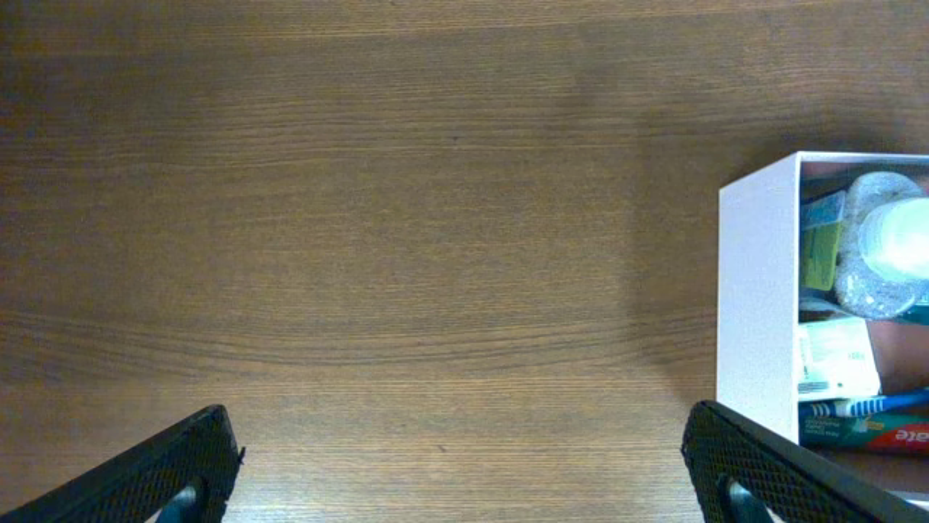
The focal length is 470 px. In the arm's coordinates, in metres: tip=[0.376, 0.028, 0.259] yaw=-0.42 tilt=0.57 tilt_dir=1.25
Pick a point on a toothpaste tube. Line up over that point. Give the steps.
Toothpaste tube: pixel (881, 433)
Where the gripper would land: (487, 346)
Offset right in the picture ≈ 0.274 m
Offset up in the picture ≈ -0.057 m
Picture right, in the arm's axes = (cos(yaw), sin(yaw)) = (cos(-0.42), sin(-0.42)) = (0.913, -0.408)
Picture up, in the arm's axes = (-sin(yaw), cos(yaw)) = (0.408, 0.913)
Move = offset right × picture right + offset up × picture up = 0.274 × (0.913, -0.408) + (-0.057) × (0.408, 0.913) = (0.227, -0.164) m
New position = tip + move = (0.376, 0.028) + (0.227, -0.164) = (0.603, -0.136) m
Length of the move = √(0.227² + (-0.164)²) = 0.280 m
Lined up already (within 0.02 m)? 0.280 ≥ 0.02, so no
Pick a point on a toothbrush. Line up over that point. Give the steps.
Toothbrush: pixel (857, 407)
Where the gripper would land: (487, 346)
Offset right in the picture ≈ 0.255 m
Offset up in the picture ≈ -0.039 m
Picture right, in the arm's axes = (cos(yaw), sin(yaw)) = (cos(-0.42), sin(-0.42)) = (0.913, -0.408)
Picture up, in the arm's axes = (-sin(yaw), cos(yaw)) = (0.408, 0.913)
Move = offset right × picture right + offset up × picture up = 0.255 × (0.913, -0.408) + (-0.039) × (0.408, 0.913) = (0.217, -0.140) m
New position = tip + move = (0.376, 0.028) + (0.217, -0.140) = (0.593, -0.112) m
Length of the move = √(0.217² + (-0.140)²) = 0.258 m
Lined up already (within 0.02 m)? 0.258 ≥ 0.02, so no
